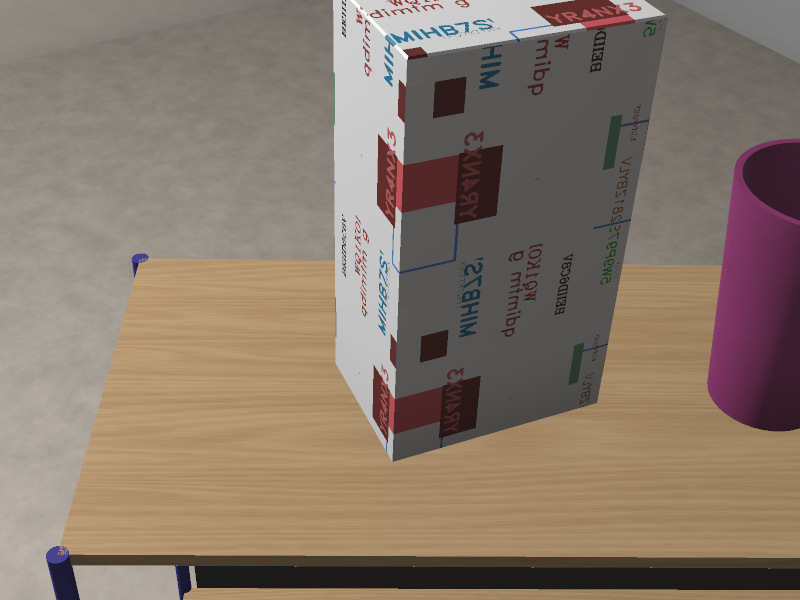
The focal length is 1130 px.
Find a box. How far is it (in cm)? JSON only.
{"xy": [483, 205], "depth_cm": 40.1}
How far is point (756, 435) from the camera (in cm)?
48.2
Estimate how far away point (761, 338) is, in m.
0.454
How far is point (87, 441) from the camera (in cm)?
203.7
